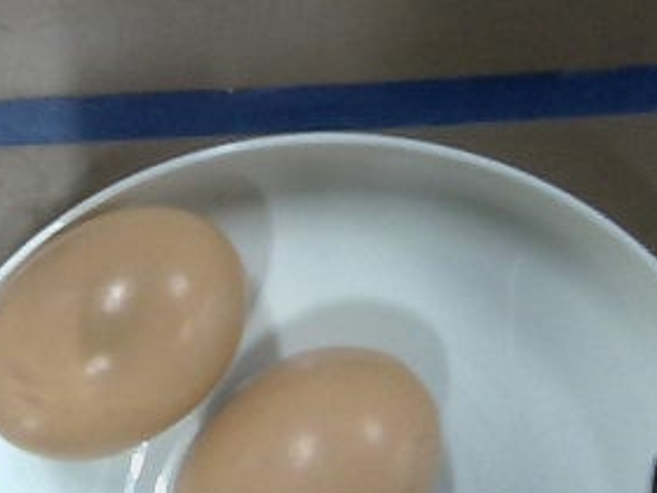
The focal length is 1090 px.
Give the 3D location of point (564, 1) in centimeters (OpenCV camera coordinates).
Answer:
(4.7, -5.0, 22.2)

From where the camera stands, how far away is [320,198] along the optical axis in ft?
0.738

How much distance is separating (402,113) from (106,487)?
0.345ft

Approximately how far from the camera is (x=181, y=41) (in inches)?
8.66

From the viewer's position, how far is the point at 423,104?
0.227m

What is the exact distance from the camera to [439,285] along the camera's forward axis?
234mm

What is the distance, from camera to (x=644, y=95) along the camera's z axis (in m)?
0.229

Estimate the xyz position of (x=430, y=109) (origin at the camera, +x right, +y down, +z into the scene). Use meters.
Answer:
(0.021, -0.029, 0.228)

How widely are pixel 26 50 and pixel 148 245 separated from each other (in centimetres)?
5.1

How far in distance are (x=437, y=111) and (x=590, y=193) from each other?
0.120ft

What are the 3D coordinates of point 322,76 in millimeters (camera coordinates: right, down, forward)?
(-1, -35, 224)

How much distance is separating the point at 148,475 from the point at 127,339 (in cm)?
5.4

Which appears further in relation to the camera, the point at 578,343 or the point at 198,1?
the point at 578,343

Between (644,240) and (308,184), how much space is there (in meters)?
0.073

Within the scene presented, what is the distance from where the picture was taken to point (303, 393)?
234mm

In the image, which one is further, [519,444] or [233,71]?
[519,444]

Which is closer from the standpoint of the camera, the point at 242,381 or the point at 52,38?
the point at 52,38

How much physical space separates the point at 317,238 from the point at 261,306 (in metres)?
0.019

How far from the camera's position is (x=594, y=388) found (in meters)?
0.243

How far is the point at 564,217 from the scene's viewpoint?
0.730 feet

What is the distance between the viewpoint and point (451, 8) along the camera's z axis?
22.1 cm
